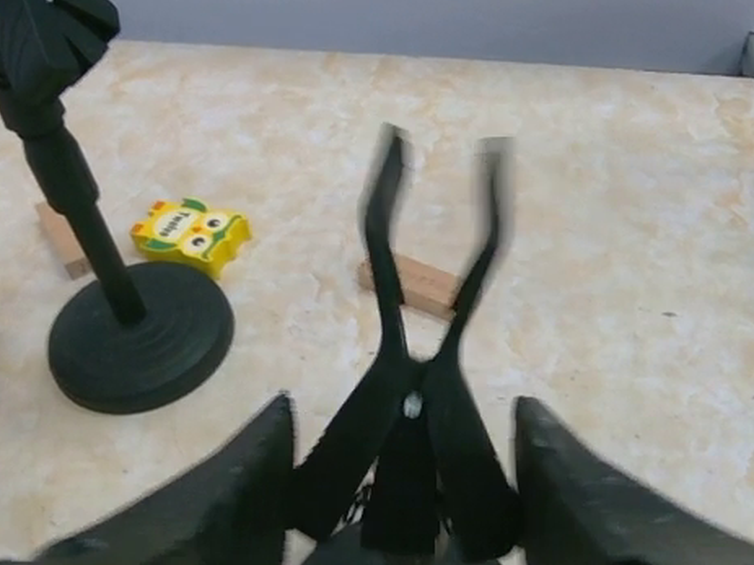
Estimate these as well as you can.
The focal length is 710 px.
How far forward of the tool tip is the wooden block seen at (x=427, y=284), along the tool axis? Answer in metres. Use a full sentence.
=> The remaining forward travel before the fingers are even with the wooden block seen at (x=427, y=284) is 0.218 m.
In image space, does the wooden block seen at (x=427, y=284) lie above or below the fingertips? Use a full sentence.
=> In the image, the wooden block seen at (x=427, y=284) is above the fingertips.
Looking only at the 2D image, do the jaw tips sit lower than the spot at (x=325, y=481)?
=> No.
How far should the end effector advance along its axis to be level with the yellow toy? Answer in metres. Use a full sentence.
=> The approach-axis offset between the TCP and the yellow toy is 0.264 m.
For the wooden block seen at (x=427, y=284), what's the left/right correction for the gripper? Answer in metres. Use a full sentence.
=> In the left-right direction, the wooden block seen at (x=427, y=284) is displaced from the claw by 0.012 m to the right.
